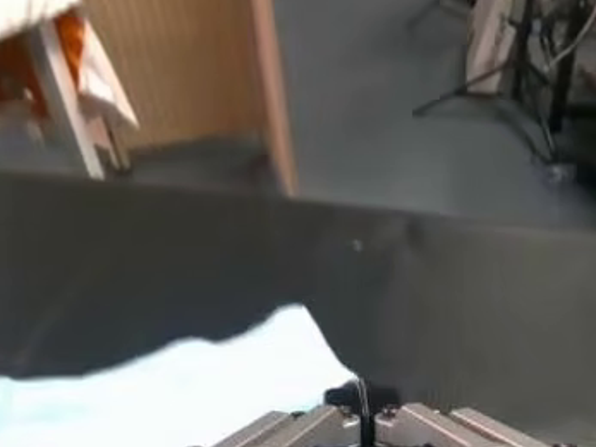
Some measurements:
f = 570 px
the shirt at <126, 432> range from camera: 24.3 cm
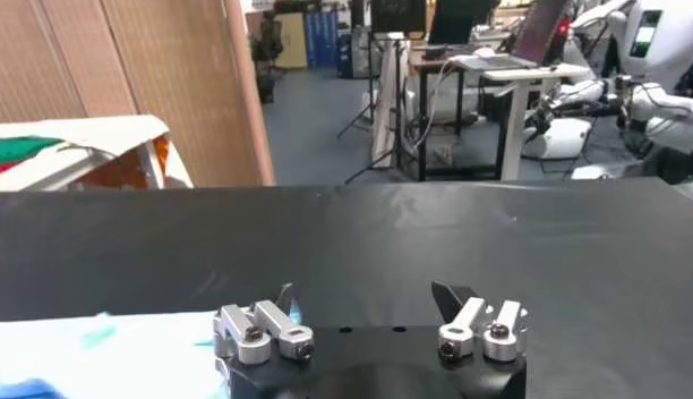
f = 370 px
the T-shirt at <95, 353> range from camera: 32.7 cm
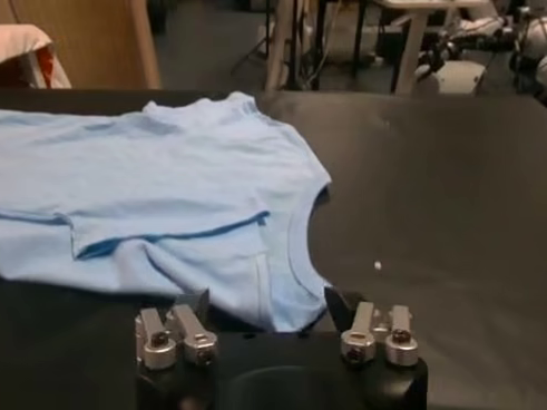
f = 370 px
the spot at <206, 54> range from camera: 379.6 cm
